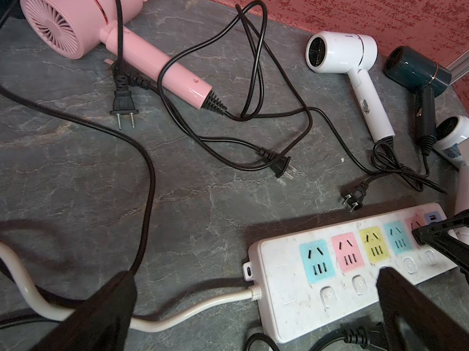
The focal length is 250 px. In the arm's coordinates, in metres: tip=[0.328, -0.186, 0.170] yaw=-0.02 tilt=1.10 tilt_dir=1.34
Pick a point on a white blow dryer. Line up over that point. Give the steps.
White blow dryer: pixel (338, 53)
Going straight down, the gripper lands at: (186, 303)
Gap right in the picture ≈ 0.189 m
Gap up in the picture ≈ 0.336 m
Picture right, in the arm's axes = (cos(yaw), sin(yaw)) = (cos(-0.02), sin(-0.02)) = (1.000, -0.020)
Picture up, in the arm's axes = (-sin(yaw), cos(yaw)) = (0.020, 1.000)
Move = gap right × picture right + gap up × picture up = 0.189 × (1.000, -0.020) + 0.336 × (0.020, 1.000) = (0.196, 0.332) m
Goal = tip + move = (0.328, -0.186) + (0.196, 0.332) = (0.524, 0.146) m
Length of the move = √(0.196² + 0.332²) = 0.386 m
Lined up to begin with (within 0.02 m)? 0.386 ≥ 0.02, so no
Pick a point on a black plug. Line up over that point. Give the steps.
Black plug: pixel (281, 166)
Going straight down, the gripper lands at: (186, 303)
Gap right in the picture ≈ 0.092 m
Gap up in the picture ≈ 0.137 m
Picture right, in the arm's axes = (cos(yaw), sin(yaw)) = (cos(-0.02), sin(-0.02)) = (1.000, -0.020)
Picture up, in the arm's axes = (-sin(yaw), cos(yaw)) = (0.020, 1.000)
Move = gap right × picture right + gap up × picture up = 0.092 × (1.000, -0.020) + 0.137 × (0.020, 1.000) = (0.095, 0.135) m
Goal = tip + move = (0.328, -0.186) + (0.095, 0.135) = (0.423, -0.051) m
Length of the move = √(0.095² + 0.135²) = 0.165 m
Lined up to begin with (within 0.02 m)? 0.165 ≥ 0.02, so no
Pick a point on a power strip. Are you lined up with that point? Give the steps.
Power strip: pixel (313, 270)
Going straight down, the gripper lands at: (186, 303)
Gap right in the picture ≈ 0.113 m
Gap up in the picture ≈ 0.026 m
Picture right, in the arm's axes = (cos(yaw), sin(yaw)) = (cos(-0.02), sin(-0.02)) = (1.000, -0.020)
Picture up, in the arm's axes = (-sin(yaw), cos(yaw)) = (0.020, 1.000)
Move = gap right × picture right + gap up × picture up = 0.113 × (1.000, -0.020) + 0.026 × (0.020, 1.000) = (0.114, 0.024) m
Goal = tip + move = (0.328, -0.186) + (0.114, 0.024) = (0.442, -0.162) m
Length of the move = √(0.114² + 0.024²) = 0.116 m
Lined up (within 0.02 m)? 0.116 ≥ 0.02, so no
